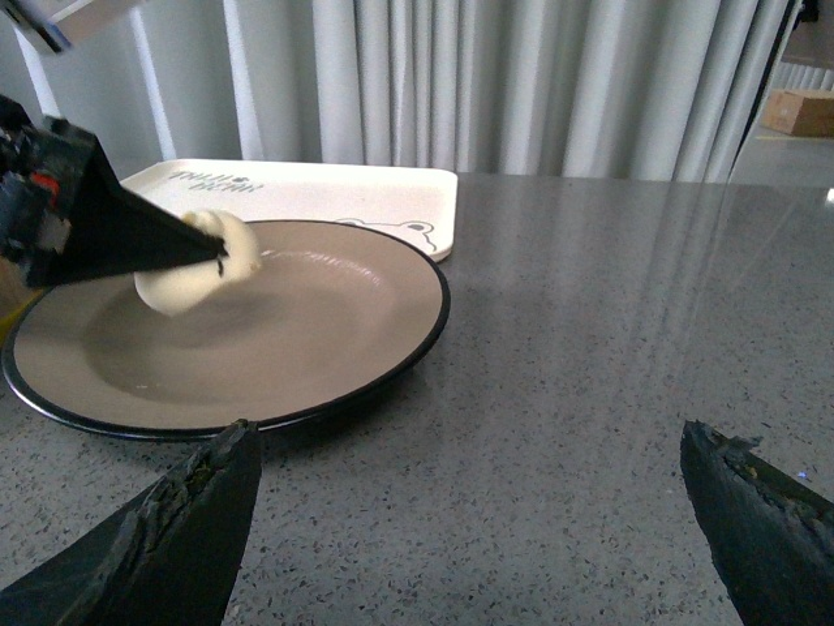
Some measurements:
From the camera's view, is my hand to the right of the plate located at 326,339?
(A) No
(B) Yes
-> B
Keeping the plate located at 326,339 where it is, which way must the bun be moved to reach it, right or left?
(A) right
(B) left
-> A
Is advancing the gripper 30 centimetres enough to take its fingertips past the plate located at 326,339?
(A) No
(B) Yes
-> B
